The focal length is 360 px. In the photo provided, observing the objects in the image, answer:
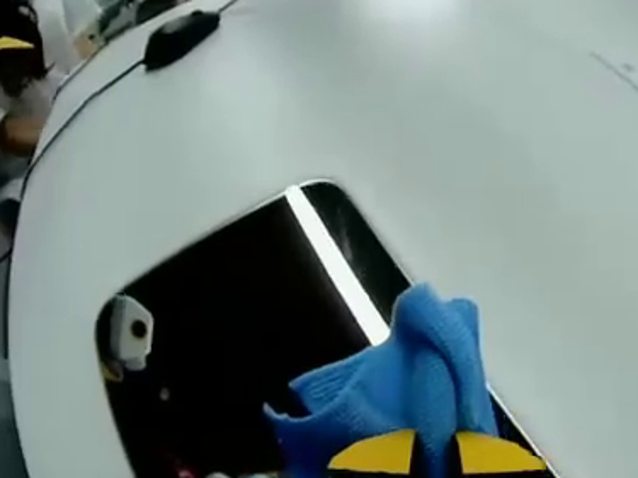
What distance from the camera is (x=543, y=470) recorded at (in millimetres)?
61

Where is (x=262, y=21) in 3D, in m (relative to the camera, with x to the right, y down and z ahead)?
(-0.077, -0.237, 0.343)

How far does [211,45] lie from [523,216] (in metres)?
0.34

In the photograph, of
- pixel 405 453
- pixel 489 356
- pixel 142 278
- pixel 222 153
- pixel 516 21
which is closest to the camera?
pixel 405 453

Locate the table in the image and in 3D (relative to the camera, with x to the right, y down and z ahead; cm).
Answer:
[567, 164], at (14.6, -5.0, 17.7)

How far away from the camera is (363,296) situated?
0.15 meters

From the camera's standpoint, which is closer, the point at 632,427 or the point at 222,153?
the point at 632,427

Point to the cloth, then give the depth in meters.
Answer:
(405, 385), 0.111 meters

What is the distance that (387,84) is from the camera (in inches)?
9.32

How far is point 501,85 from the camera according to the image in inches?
8.82

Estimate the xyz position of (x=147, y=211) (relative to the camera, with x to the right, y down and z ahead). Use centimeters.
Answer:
(-11.0, -1.9, 21.0)

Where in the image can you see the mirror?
(252, 351)

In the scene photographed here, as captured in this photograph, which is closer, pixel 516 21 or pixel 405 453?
pixel 405 453

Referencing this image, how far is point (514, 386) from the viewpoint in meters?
0.12

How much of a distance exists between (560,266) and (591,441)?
86 millimetres

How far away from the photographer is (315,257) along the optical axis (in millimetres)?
165

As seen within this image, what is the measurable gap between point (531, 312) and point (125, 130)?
32.5 cm

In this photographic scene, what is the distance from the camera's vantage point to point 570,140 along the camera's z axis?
0.19 m

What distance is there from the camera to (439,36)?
27.3 centimetres

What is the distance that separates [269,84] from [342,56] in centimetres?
6.3

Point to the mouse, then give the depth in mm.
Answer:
(179, 34), 318 mm
